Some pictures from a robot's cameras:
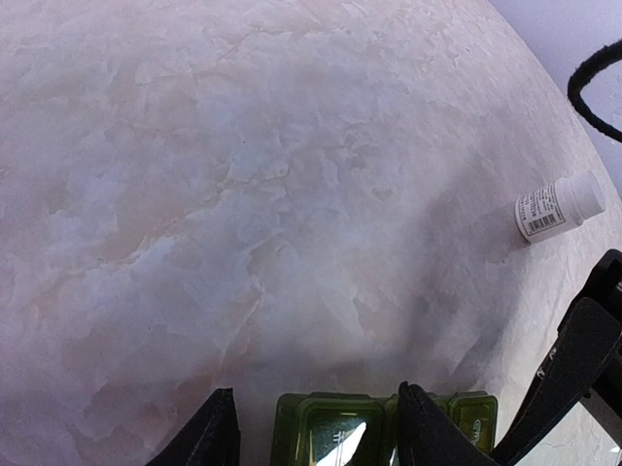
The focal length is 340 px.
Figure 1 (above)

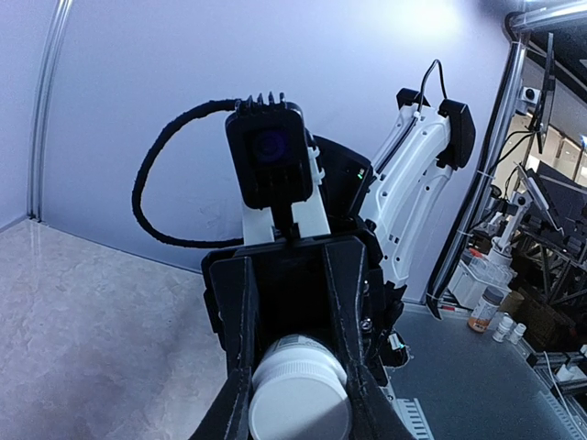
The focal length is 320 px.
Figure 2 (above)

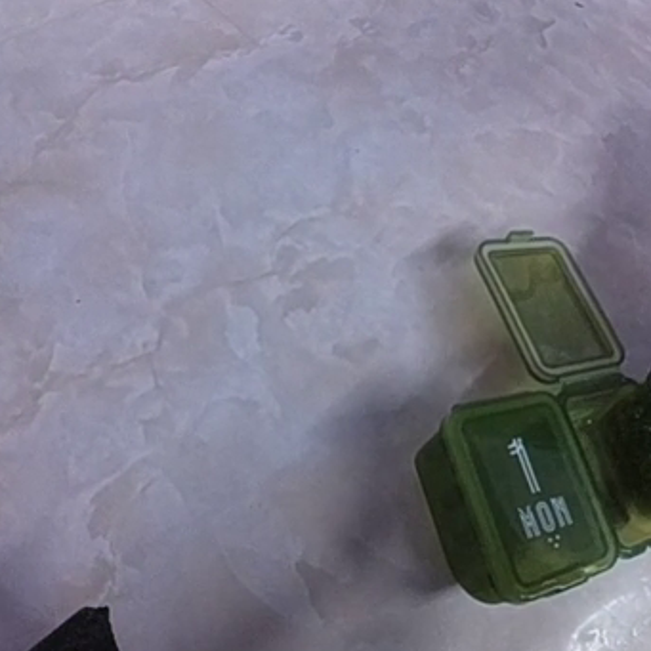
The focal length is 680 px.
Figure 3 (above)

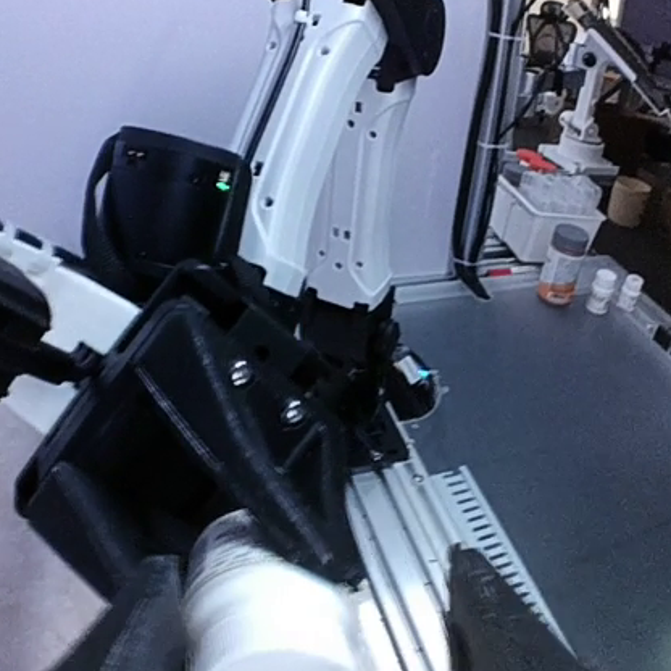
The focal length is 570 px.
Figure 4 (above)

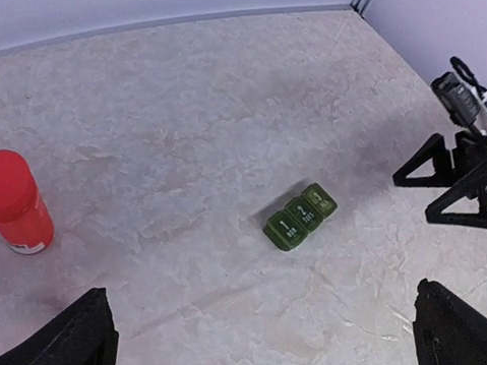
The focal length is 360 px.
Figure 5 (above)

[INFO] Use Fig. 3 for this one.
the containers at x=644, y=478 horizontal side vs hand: right
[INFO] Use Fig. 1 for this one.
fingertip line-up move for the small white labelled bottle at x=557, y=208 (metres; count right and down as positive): +0.150, -0.025
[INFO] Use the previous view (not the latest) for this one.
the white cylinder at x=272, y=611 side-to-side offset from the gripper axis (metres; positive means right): -0.007
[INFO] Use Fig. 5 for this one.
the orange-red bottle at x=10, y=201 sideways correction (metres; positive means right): -0.180
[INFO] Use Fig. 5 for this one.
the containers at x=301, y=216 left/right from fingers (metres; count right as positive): +0.046
